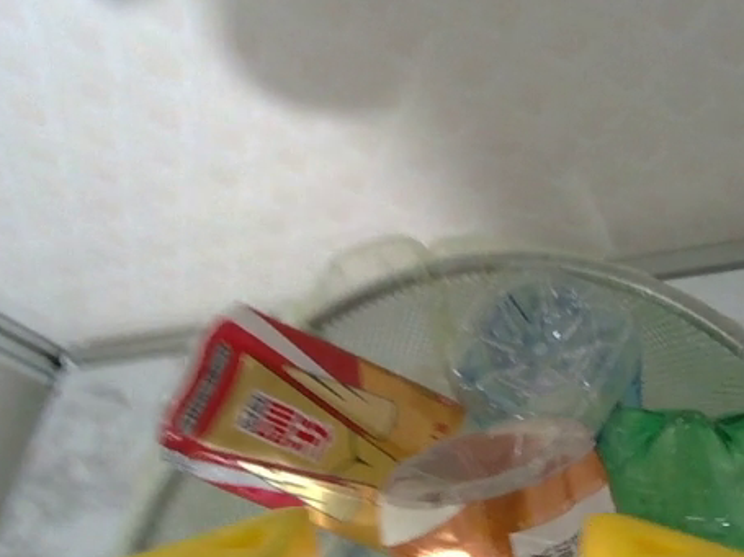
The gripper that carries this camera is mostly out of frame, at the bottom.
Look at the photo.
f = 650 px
how far is the green bottle at (725, 479) in front of gripper along the direction its pointing
[centimetres] A rough figure will do. -> 7
How much lateral travel brings the tool tip in line with the green bottle at (725, 479) (centimetres)? A rough figure will do. Use signs: + is right. -> 8
